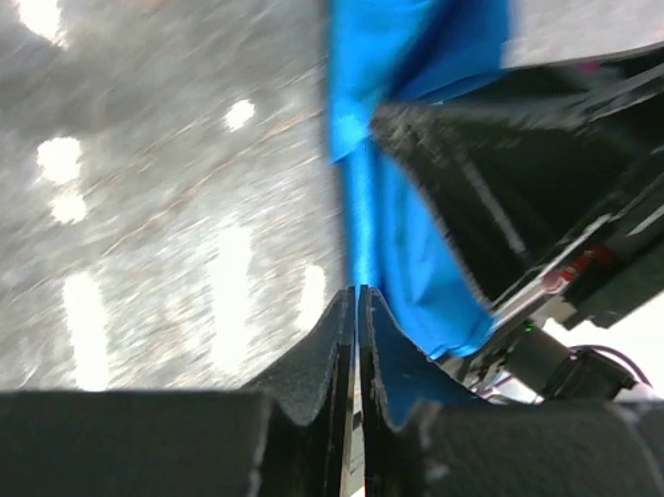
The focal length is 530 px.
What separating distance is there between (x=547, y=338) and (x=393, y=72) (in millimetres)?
462

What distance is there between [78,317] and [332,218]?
0.11m

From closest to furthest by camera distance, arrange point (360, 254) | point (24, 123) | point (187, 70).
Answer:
point (24, 123), point (187, 70), point (360, 254)

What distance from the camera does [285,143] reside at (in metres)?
0.20

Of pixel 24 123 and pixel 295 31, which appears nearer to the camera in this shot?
pixel 24 123

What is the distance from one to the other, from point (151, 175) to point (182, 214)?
21 millimetres

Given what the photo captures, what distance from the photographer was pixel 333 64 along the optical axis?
19.2cm

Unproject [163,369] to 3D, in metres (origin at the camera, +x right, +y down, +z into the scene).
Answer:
(-0.069, 0.050, 0.221)

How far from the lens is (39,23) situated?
0.12 metres

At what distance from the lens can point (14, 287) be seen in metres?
0.16

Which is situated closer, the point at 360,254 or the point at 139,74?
the point at 139,74

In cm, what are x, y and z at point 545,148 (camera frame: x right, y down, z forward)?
(5.7, -2.6, 13.4)

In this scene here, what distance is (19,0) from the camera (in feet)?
0.39

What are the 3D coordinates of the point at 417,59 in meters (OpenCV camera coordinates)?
(0.034, -0.076, 0.206)

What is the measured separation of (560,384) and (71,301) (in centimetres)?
50.5

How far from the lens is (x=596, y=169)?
125 mm

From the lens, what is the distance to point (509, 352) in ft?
1.92

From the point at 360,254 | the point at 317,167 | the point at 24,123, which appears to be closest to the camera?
the point at 24,123

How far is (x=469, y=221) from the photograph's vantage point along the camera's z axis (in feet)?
0.54

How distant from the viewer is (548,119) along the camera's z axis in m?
0.13

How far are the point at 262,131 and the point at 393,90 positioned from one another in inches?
2.33

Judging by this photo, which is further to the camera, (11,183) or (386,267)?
(386,267)

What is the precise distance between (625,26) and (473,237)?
1.000ft
